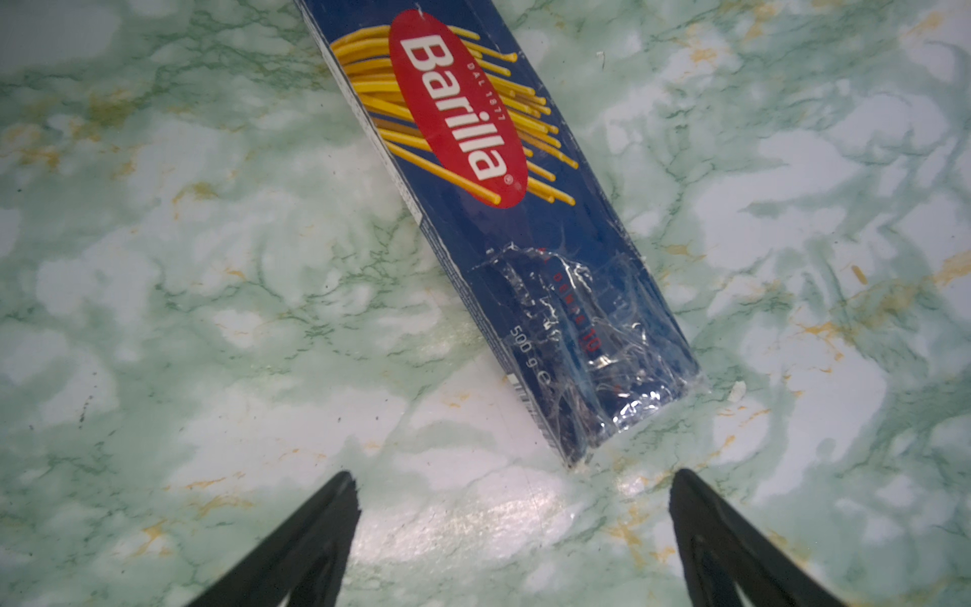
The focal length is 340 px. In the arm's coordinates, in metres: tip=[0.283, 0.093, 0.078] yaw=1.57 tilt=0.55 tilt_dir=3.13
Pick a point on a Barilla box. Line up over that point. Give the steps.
Barilla box: at (467, 129)
Where the gripper would land: (507, 420)
Gap right in the picture ≈ -0.015 m
Gap up in the picture ≈ 0.110 m
Picture right, in the arm's axes = (cos(yaw), sin(yaw)) = (cos(1.57), sin(1.57)) = (0.001, 1.000)
Picture up, in the arm's axes = (-sin(yaw), cos(yaw)) = (-1.000, 0.001)
Move = gap right × picture right + gap up × picture up = -0.015 × (0.001, 1.000) + 0.110 × (-1.000, 0.001) = (-0.110, -0.015) m
New position = tip + move = (0.283, 0.093) + (-0.110, -0.015) = (0.173, 0.078) m
Length of the move = √((-0.110)² + (-0.015)²) = 0.111 m
Already lined up (within 0.02 m)? 0.111 ≥ 0.02, so no
